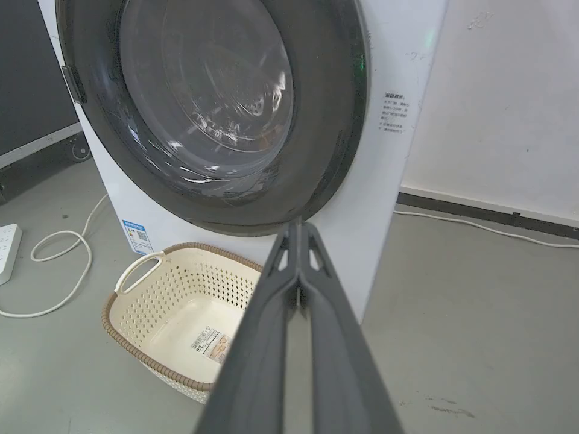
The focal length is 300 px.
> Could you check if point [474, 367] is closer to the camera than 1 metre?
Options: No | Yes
Yes
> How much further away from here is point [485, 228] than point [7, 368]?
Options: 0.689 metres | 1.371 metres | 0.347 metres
0.347 metres
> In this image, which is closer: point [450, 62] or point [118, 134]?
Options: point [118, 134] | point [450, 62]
point [118, 134]
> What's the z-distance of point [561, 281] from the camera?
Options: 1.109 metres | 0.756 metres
0.756 metres
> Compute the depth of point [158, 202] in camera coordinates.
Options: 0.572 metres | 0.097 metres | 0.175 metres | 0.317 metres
0.572 metres
